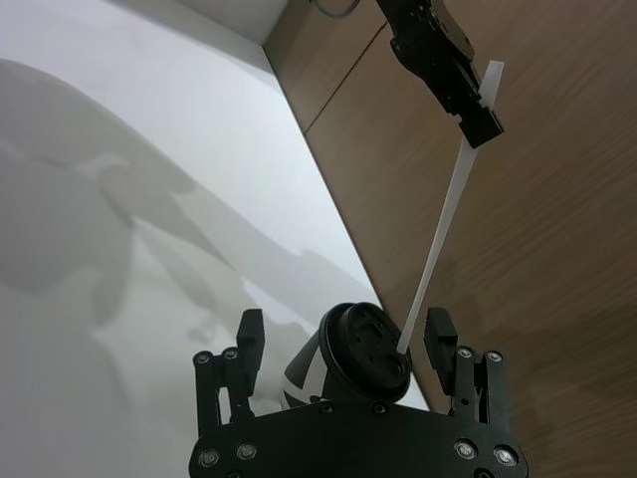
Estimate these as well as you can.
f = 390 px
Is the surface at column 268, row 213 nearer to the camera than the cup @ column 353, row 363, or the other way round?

cup @ column 353, row 363

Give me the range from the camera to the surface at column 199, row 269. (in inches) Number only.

16

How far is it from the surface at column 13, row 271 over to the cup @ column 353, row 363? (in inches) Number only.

10

